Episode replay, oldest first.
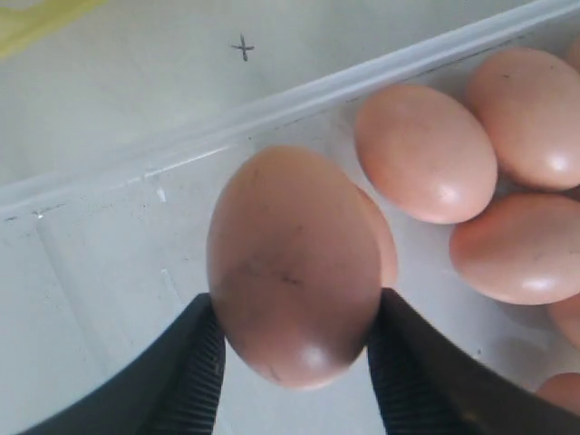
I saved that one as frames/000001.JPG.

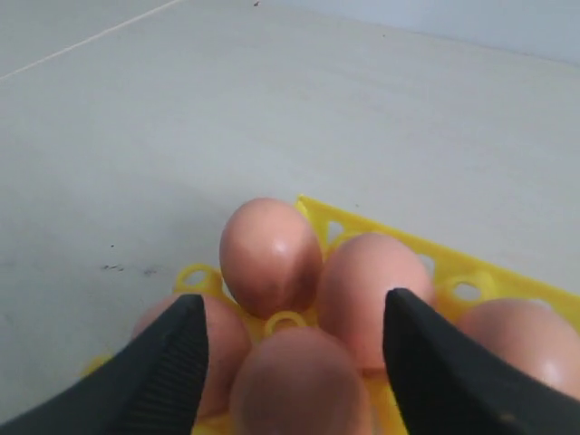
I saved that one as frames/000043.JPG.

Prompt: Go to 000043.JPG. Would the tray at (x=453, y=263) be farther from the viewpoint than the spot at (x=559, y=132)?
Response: no

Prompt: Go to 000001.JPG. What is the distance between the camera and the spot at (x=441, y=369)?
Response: about 8.4 cm

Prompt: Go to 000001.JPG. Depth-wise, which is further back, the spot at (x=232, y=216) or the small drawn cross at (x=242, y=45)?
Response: the small drawn cross at (x=242, y=45)

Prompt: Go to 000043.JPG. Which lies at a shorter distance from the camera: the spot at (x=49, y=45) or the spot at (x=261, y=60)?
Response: the spot at (x=261, y=60)

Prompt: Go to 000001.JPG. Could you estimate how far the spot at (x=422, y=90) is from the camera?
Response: about 15.8 cm

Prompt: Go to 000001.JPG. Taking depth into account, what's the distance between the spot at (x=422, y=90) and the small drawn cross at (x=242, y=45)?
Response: about 7.4 cm

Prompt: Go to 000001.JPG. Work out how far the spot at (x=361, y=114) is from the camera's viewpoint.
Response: about 16.8 cm

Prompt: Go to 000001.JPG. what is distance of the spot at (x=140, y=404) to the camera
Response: about 7.7 cm

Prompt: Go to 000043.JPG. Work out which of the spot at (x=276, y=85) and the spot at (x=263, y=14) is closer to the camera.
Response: the spot at (x=276, y=85)

